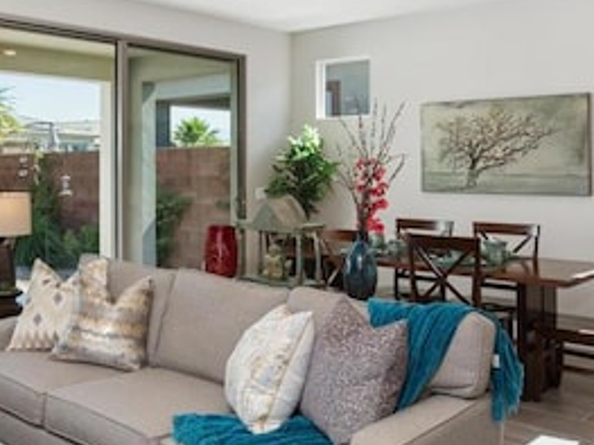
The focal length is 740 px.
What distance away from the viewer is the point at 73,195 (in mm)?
5580

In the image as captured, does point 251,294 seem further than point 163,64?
No

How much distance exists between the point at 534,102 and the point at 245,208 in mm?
2645

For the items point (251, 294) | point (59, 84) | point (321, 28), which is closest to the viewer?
point (251, 294)

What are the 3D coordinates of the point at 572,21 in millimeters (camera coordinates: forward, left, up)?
(6156, -2073, 1578)

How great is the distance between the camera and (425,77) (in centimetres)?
687

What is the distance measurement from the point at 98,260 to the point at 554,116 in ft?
13.0

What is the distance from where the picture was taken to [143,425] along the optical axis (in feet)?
8.96

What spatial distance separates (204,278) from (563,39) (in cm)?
402

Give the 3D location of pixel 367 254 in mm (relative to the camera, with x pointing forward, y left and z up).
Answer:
(3589, -298, -135)

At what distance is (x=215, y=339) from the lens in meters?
3.32

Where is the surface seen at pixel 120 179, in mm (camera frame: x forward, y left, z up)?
(5872, 1429, 343)

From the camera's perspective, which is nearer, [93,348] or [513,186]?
[93,348]

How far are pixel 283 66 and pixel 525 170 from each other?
8.36 feet

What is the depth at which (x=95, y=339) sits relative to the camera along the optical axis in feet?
11.4

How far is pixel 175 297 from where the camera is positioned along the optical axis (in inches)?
141

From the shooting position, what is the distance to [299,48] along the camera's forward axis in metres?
7.67

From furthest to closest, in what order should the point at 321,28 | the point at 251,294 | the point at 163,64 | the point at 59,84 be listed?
the point at 321,28 > the point at 163,64 > the point at 59,84 > the point at 251,294

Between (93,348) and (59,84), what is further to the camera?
(59,84)

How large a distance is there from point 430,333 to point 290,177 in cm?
449

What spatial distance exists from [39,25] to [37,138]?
0.84 m

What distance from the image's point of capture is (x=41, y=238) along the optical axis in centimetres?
537

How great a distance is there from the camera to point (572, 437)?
434cm
